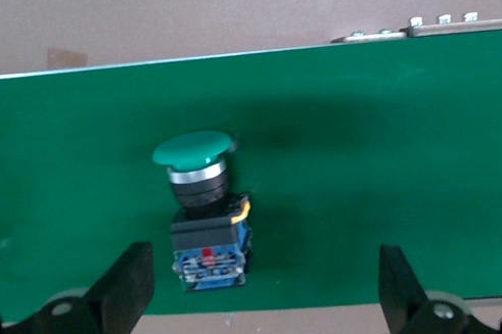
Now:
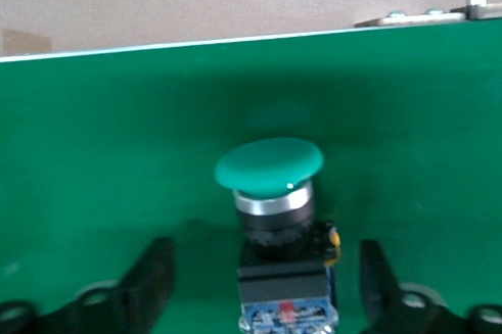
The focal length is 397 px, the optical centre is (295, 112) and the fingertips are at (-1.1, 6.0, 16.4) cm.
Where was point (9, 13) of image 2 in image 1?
[53, 35]
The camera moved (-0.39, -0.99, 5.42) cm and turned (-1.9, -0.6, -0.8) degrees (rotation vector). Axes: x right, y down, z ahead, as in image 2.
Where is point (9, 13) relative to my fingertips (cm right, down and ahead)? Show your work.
In image 1: (53, 35)
Lens distortion: small
Corrected for the turn = (53, 35) rotated by (1.9, 0.6, 0.8) degrees = (58, 18)
Disparity in x = 58 − 9 = 49 px
Pixels from centre = 58 − 295 = -237 px
Depth = (focal length × move right − pixels from centre × move ahead) ÷ disparity = (397 × (-0.39) − (-237) × 5.42) ÷ 49 = (-154.83 − (-1284.54)) ÷ 49 = 1129.71 ÷ 49 = 23.1 cm
Right of the camera ≈ -16.8 cm
Down from the camera ≈ -5.9 cm
Offset = (right, down, depth) − fingertips = (-16.8, -5.9, 23.1) − (-1.1, 6.0, 16.4) = (-15.7, -11.9, 6.7) cm
Is that point where the fingertips would close? no
